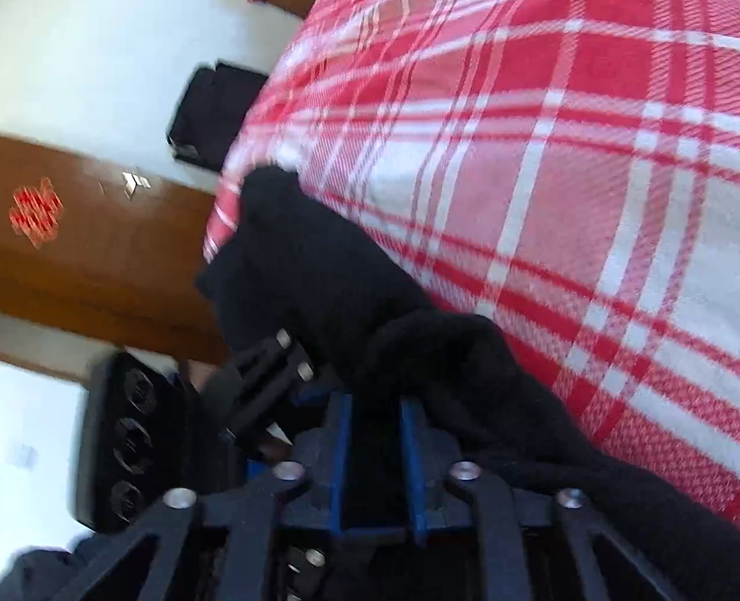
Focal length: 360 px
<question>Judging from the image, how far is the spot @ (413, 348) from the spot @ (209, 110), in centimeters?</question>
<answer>It comes to 199.5cm.</answer>
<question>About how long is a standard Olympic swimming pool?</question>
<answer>50 metres</answer>
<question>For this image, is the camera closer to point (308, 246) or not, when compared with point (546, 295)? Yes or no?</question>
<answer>No.</answer>
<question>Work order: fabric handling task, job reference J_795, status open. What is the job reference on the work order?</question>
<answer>The job reference is J_795.</answer>
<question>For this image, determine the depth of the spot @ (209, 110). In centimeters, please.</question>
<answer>157.8cm, roughly.</answer>
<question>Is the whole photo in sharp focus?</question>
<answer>No, parts of the photo look blurry, including the background on the left.</answer>
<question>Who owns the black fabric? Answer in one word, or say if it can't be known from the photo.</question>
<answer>Unknown</answer>
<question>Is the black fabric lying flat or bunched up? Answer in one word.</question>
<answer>Bunched</answer>
